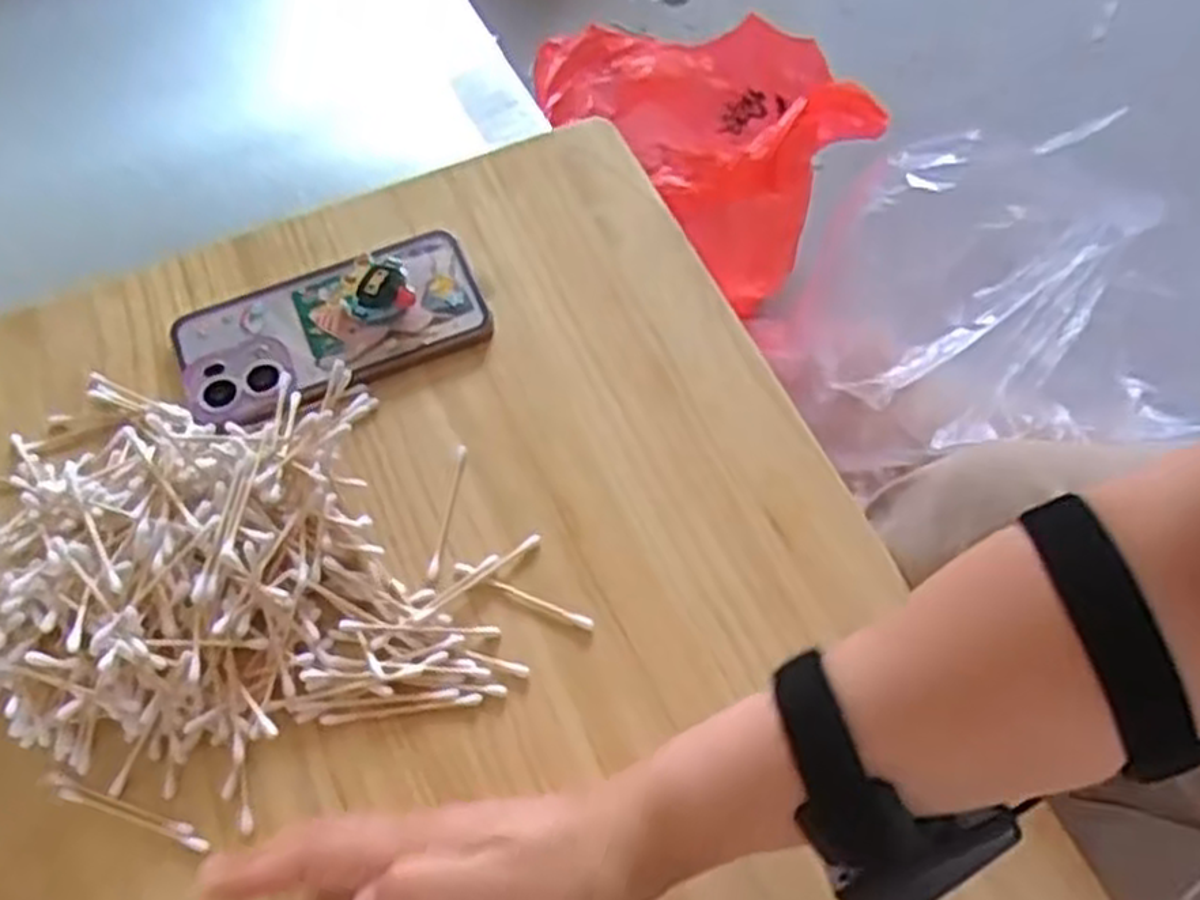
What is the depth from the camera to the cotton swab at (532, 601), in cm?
48.6
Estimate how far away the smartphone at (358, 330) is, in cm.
55.9
